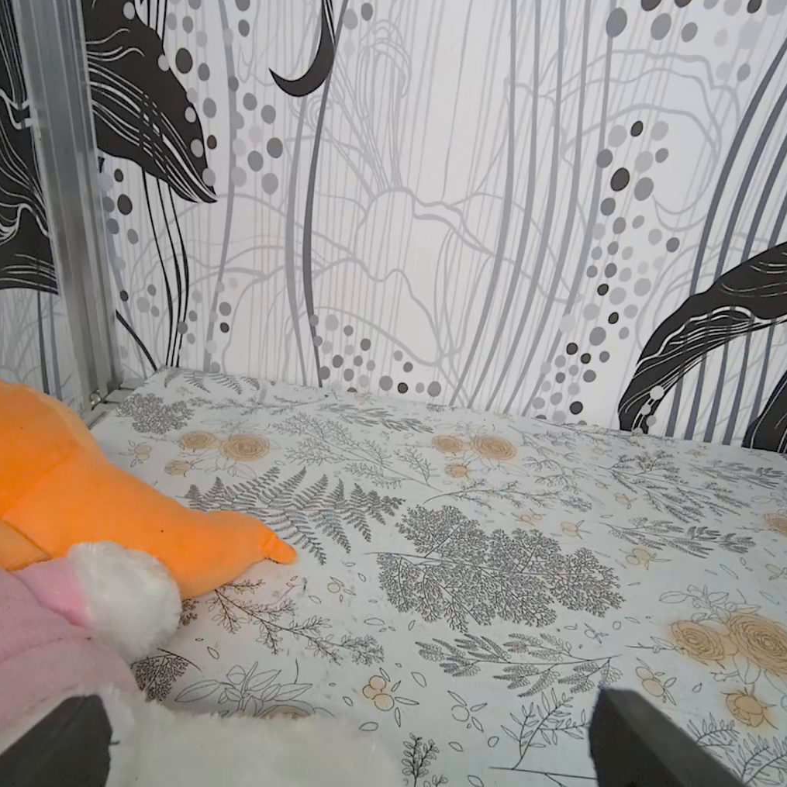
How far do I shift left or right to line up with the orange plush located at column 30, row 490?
Left by 5.9in
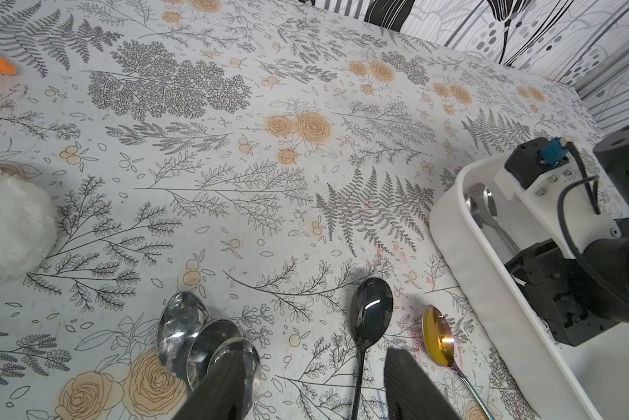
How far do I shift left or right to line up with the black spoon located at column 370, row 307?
Right by 1.9in
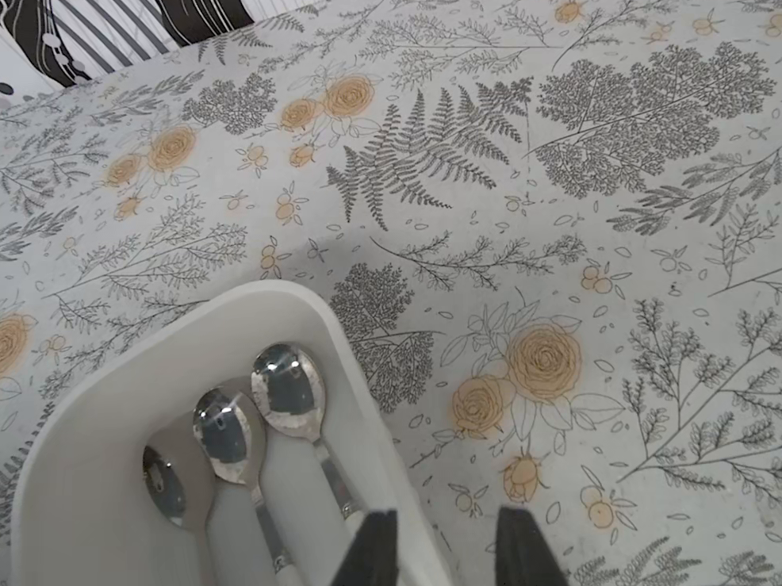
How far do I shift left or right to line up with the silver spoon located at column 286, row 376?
Left by 3.4in
